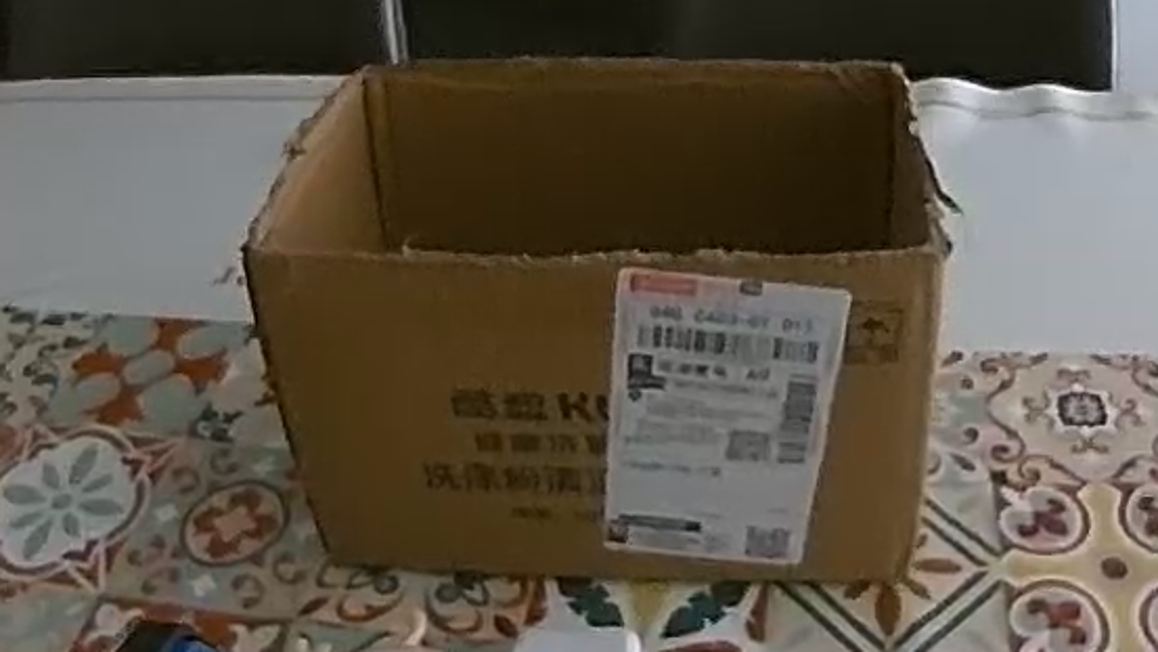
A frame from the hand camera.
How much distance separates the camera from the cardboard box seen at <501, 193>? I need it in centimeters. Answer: 55.5 cm
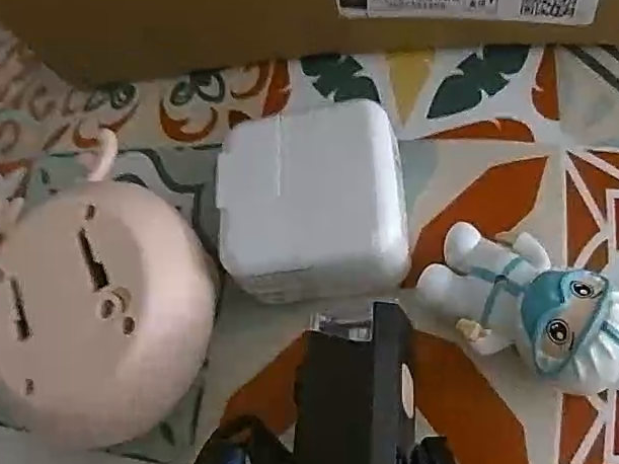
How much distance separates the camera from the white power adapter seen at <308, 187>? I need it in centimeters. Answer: 14.6 cm
